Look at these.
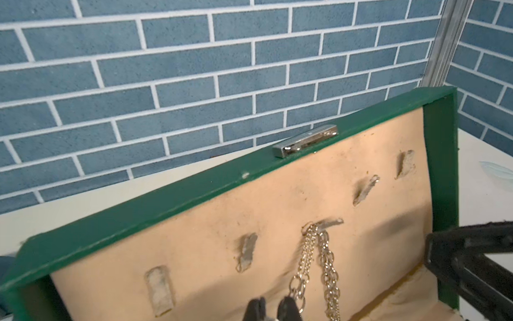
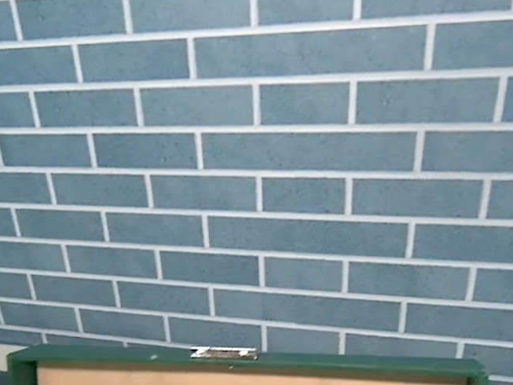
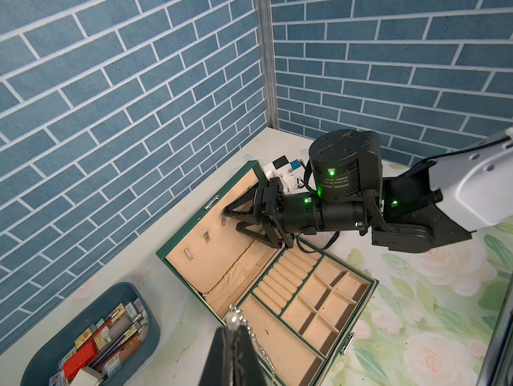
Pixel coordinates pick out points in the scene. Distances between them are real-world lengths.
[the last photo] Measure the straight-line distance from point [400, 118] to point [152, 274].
Around 74.2 centimetres, point to point.

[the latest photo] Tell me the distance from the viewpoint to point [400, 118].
The depth is 61.6 centimetres.

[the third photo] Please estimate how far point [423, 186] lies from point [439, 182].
1.8 centimetres or so.

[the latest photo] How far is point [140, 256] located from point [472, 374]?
I'd say 68.3 centimetres.

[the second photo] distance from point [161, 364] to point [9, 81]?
They're about 44.6 centimetres apart.

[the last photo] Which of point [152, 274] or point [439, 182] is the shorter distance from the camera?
Point [439, 182] is in front.

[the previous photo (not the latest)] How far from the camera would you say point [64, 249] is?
Maybe 64.6 centimetres.

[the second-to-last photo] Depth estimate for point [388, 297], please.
It's about 56.8 centimetres away.

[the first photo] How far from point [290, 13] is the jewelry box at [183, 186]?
Best guess: 38.4 centimetres.

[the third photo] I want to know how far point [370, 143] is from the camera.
Close to 22.4 centimetres.

